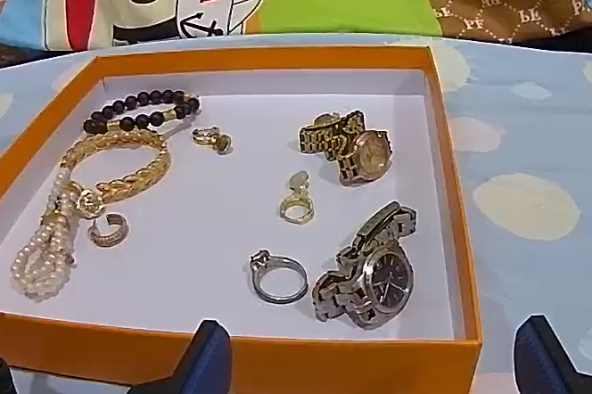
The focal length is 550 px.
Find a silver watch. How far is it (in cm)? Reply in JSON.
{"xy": [371, 284], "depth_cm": 18.5}
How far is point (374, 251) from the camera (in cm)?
18.8
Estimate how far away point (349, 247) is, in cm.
20.5
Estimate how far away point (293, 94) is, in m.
0.319
